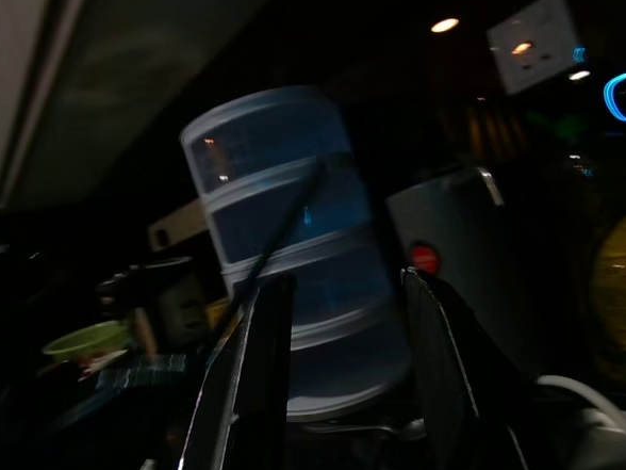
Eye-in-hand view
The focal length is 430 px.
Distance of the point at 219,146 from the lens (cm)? 54.6 centimeters
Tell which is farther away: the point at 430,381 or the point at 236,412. the point at 430,381
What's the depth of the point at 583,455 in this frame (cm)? 37.1 centimeters
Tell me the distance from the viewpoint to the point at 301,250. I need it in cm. 52.7 centimeters
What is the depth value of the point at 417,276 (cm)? 9.8 centimeters
